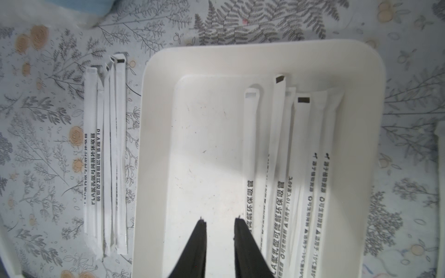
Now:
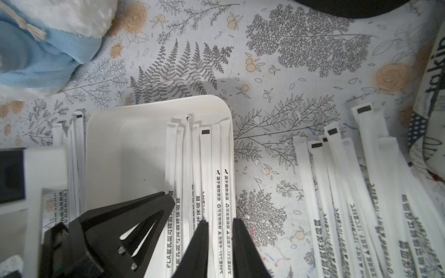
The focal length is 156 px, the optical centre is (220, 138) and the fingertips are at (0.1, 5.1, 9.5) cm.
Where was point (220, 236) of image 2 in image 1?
[306, 235]
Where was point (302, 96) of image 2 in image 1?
out of view
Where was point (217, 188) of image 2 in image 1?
[311, 175]
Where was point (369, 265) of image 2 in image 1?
out of view
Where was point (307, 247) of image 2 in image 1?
[425, 265]
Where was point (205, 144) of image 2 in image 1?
[301, 117]
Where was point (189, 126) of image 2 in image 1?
[282, 89]
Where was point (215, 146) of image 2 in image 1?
[315, 120]
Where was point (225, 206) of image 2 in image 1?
[319, 200]
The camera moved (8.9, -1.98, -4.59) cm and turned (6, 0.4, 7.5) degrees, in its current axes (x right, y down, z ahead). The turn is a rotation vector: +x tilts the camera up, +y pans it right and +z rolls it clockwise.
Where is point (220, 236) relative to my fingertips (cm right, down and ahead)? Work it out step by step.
In image 1: (306, 235)
Lens distortion: small
Without the rotation = (306, 235) rotated by (-6, -0.4, -7.5) degrees = (324, 246)
Disparity in x = 324 - 220 = 104 px
Pixels from centre = 324 - 220 = 104 px
Depth = (focal length * move right - pixels from centre * move ahead) / disparity = (156 * 8.9 - 104 * (-4.59)) / 104 = (1388.4 - (-477.36)) / 104 = 1865.76 / 104 = 17.9 cm
Right of the camera ~ 0.0 cm
Down from the camera ~ 10.4 cm
From the fingertips = (right, down, depth) - fingertips = (0.0, 10.4, 17.9) - (0.1, 5.1, 9.5) = (-0.1, 5.3, 8.4) cm
Between the fingers? no
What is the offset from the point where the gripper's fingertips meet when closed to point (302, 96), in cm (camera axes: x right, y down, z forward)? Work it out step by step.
In image 1: out of view, so can't triangulate
Depth ~ 17.4 cm
Right of the camera ~ 9.2 cm
Down from the camera ~ -4.4 cm
From the fingertips = (right, down, depth) - fingertips = (9.2, -4.4, 17.4) - (0.1, 5.1, 9.5) = (9.1, -9.5, 7.9) cm
Between the fingers? no
